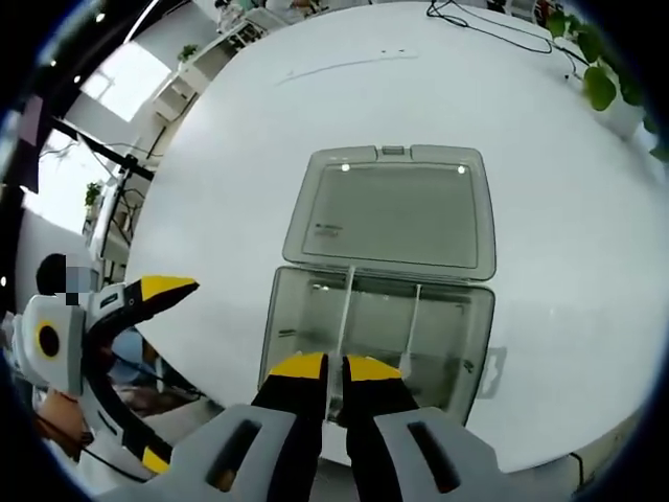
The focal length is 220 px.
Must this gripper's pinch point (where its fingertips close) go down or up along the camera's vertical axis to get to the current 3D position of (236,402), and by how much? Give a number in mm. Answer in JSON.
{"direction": "down", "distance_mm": 118}

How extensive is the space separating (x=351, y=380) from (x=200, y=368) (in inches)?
10.94

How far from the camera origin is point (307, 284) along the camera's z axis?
0.203 metres

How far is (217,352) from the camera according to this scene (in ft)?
0.771

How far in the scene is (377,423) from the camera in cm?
5.2

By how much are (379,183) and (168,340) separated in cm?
40.1

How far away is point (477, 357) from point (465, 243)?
0.082 meters

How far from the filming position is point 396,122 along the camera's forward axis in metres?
0.221

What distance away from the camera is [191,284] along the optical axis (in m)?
0.138

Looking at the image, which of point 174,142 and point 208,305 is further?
point 174,142

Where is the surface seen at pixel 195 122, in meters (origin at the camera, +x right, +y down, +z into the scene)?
(-0.406, -0.389, 0.465)

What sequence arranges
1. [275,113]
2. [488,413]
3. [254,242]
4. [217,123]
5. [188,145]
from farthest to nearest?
1. [188,145]
2. [217,123]
3. [275,113]
4. [254,242]
5. [488,413]

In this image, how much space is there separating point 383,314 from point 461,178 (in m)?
0.134

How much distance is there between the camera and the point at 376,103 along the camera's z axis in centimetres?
23.9

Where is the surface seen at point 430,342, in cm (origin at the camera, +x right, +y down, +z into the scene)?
(7.7, 7.0, 15.9)

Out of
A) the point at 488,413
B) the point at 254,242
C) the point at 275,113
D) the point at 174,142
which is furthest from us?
the point at 174,142

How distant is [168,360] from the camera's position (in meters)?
0.275

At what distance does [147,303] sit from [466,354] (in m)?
0.250

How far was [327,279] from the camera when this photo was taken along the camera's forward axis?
19.7 cm

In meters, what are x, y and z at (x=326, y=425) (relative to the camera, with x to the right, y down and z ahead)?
(-0.008, 0.164, 0.169)

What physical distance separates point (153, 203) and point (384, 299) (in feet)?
2.010

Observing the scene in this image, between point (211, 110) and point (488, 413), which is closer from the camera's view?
point (488, 413)

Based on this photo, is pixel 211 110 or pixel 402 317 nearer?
pixel 402 317

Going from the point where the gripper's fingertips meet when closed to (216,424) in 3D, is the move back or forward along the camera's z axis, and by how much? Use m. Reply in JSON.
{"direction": "back", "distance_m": 0.083}

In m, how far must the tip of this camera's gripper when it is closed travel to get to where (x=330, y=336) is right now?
0.066

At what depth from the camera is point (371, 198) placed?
7.15 inches

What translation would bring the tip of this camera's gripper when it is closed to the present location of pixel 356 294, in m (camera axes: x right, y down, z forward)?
(0.015, -0.028, 0.066)
